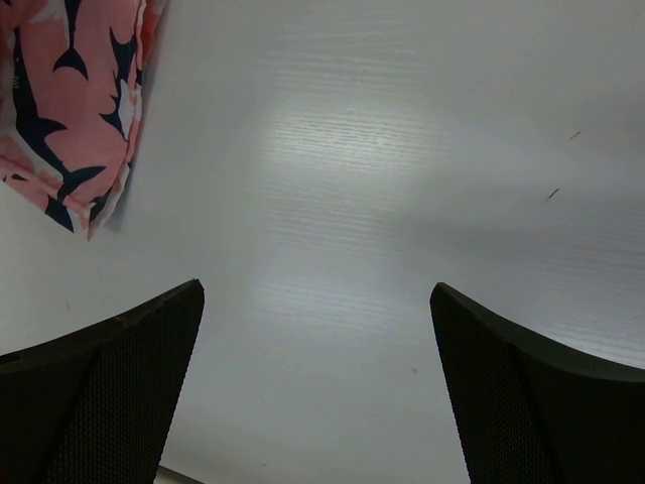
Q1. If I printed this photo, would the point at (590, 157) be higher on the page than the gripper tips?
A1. Yes.

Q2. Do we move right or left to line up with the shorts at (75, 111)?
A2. Left.

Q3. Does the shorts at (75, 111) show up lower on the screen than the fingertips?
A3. No.

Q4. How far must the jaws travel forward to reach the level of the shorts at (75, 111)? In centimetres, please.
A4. About 23.9 cm.

